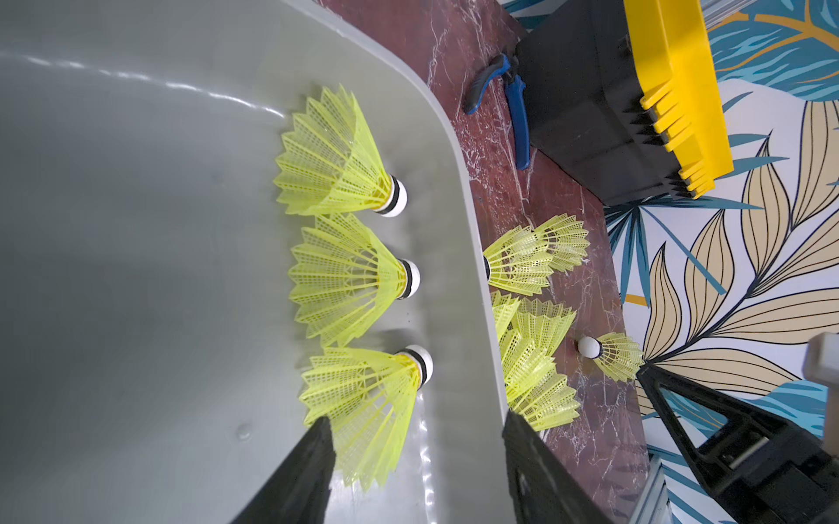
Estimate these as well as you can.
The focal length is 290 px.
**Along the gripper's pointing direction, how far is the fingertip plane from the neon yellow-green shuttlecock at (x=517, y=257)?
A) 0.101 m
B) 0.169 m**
B

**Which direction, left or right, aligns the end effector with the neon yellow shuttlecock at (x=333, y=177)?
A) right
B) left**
B

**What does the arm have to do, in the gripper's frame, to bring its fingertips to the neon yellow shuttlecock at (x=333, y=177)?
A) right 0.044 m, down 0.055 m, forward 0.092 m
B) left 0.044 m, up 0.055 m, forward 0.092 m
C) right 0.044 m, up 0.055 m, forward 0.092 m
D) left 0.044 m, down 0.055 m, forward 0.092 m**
B

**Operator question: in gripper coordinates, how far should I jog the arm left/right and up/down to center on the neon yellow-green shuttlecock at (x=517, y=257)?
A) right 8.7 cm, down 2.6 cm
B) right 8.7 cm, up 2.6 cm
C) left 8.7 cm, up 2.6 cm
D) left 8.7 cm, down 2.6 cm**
A

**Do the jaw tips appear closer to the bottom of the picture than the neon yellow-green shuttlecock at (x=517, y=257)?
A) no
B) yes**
B

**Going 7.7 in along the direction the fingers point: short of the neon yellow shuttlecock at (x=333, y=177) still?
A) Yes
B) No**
B

